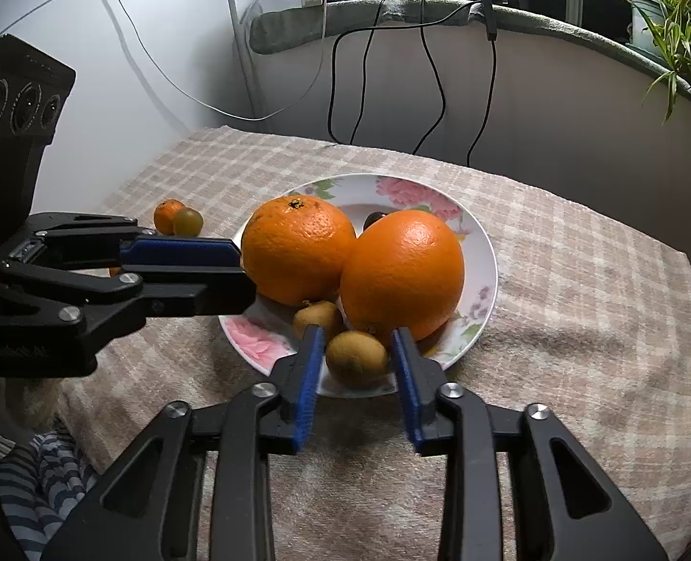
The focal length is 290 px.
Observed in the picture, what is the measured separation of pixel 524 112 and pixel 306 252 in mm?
372

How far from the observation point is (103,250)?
10.6 cm

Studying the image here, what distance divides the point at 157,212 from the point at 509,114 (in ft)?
1.509

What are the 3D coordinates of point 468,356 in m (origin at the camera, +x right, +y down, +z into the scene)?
(0.073, 0.047, 0.162)

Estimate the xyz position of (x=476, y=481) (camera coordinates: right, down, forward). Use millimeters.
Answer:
(28, 44, 48)

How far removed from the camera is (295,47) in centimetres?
39.1

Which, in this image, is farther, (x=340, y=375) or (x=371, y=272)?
(x=371, y=272)

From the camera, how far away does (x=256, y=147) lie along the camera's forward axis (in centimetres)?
36.9

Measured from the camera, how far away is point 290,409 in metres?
0.076

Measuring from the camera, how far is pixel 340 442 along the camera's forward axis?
13.9 centimetres

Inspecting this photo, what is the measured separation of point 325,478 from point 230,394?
75 mm

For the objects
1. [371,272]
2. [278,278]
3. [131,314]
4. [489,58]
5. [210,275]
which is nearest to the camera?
[131,314]

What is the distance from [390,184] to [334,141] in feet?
1.132

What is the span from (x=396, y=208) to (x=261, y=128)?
0.526 metres

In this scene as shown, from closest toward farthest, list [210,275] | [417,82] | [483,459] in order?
[483,459] → [210,275] → [417,82]

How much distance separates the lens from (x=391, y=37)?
314mm

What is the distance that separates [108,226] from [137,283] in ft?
0.252

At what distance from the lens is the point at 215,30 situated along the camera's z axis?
0.378m

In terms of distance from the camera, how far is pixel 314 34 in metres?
0.354

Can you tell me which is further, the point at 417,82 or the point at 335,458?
the point at 417,82

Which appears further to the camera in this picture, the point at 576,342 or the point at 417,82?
the point at 417,82

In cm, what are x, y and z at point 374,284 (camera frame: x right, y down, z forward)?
(1.3, 0.2, 13.1)

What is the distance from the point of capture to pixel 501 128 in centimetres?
33.7
